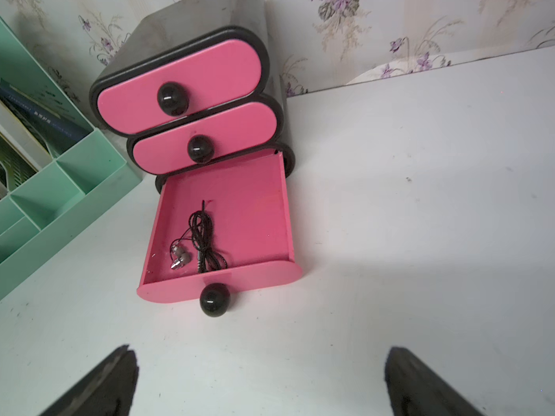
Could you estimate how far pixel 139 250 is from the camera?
36.2 cm

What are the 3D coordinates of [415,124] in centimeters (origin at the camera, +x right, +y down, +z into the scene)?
(18.0, -10.2, 36.8)

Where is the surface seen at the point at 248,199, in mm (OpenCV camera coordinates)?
(-39, -10, 348)

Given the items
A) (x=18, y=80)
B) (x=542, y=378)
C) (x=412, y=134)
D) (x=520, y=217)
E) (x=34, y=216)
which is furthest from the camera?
(x=18, y=80)

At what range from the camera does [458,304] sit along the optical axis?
23.1cm

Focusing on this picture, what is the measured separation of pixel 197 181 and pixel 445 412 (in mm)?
371

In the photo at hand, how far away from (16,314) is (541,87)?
75.0 cm

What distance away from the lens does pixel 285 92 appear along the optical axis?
1.692 ft

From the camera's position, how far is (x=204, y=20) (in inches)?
10.51

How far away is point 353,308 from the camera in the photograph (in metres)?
0.248

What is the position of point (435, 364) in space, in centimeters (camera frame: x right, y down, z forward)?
(11.9, 11.1, 21.1)

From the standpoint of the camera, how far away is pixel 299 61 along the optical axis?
0.490 metres

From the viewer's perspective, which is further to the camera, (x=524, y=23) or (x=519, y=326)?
(x=524, y=23)

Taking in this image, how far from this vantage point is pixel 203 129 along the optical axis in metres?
0.295

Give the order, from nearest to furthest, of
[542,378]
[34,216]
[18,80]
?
[542,378], [34,216], [18,80]

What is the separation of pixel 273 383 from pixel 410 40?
1.641 ft

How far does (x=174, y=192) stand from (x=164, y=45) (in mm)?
175

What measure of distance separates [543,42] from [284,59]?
38.7 centimetres

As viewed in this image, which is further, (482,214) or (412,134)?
(412,134)

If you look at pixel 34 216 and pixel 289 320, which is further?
pixel 34 216

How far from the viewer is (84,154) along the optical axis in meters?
0.437

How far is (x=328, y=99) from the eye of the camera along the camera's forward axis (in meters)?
0.458

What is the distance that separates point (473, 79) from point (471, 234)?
245 mm
